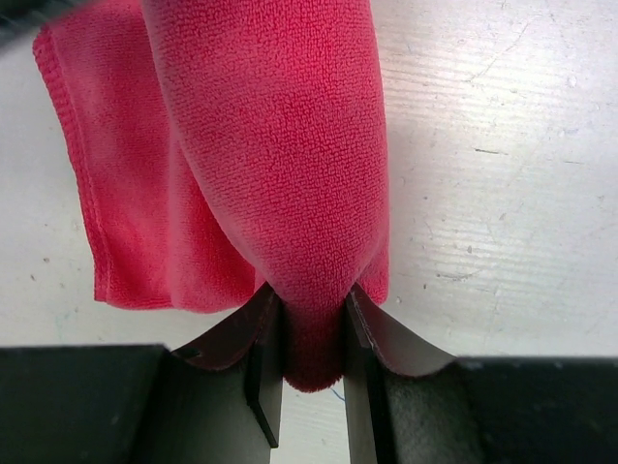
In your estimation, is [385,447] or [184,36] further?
[184,36]

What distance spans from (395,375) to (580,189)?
0.507ft

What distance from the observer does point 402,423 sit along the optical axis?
56mm

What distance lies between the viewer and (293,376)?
12.8 centimetres

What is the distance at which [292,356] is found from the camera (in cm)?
12.6

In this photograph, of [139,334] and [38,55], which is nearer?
[38,55]

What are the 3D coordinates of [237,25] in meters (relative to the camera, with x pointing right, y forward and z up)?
(-0.020, 0.106, 0.057)

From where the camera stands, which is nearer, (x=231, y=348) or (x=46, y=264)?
(x=231, y=348)

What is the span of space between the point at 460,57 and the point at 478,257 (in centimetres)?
8.6

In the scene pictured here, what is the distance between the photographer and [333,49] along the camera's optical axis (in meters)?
0.11

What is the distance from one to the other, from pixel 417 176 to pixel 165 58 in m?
0.11

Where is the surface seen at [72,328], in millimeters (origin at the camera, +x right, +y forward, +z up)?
(-136, 219, -56)

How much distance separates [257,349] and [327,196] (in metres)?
0.05

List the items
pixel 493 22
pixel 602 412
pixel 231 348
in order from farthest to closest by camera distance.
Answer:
pixel 493 22 → pixel 231 348 → pixel 602 412

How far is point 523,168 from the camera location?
16.0 cm

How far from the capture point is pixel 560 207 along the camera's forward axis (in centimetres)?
16.2

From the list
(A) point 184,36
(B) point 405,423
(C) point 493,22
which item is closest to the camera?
(B) point 405,423

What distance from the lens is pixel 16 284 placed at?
217mm

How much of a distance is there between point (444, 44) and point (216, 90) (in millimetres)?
99

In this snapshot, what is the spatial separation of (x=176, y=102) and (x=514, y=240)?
14.9cm

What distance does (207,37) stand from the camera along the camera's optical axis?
10.5cm

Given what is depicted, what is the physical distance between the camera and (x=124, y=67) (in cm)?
16.0

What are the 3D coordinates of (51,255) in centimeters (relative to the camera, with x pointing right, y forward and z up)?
(-14.0, 20.8, -1.3)
